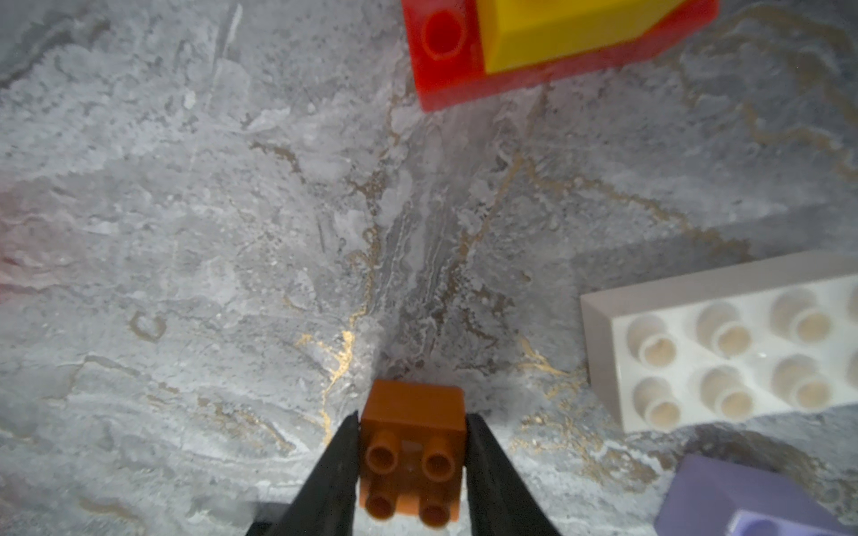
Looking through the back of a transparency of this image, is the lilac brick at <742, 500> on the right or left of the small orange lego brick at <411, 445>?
left
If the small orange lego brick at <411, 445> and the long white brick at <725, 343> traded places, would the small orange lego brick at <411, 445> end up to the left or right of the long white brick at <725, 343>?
right
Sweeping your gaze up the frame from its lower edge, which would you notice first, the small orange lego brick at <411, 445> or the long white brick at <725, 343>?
the small orange lego brick
